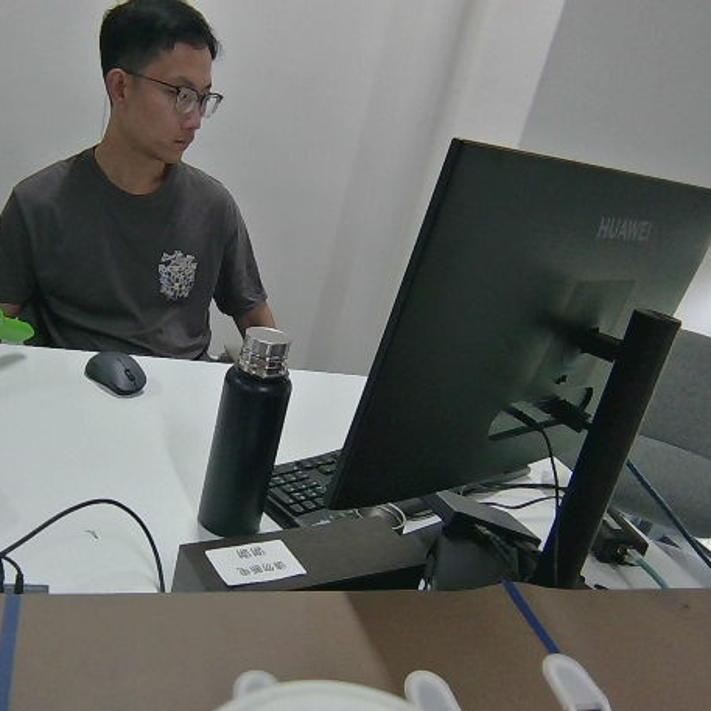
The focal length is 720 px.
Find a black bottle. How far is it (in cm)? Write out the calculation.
Pixel: (257, 381)
Edge pixels: (216, 426), (279, 439)
Apparent size = √((279 − 216)² + (439 − 426)²) = 64 px
Real size ≈ 6.6 cm
Depth = focal length × real size / apparent size = 720 × 6.6 / 64 = 74.2 cm
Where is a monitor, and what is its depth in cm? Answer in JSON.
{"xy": [540, 249], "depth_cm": 59.1}
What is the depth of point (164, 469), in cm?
87.9
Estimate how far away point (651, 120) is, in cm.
182.7
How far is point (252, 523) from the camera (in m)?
0.778
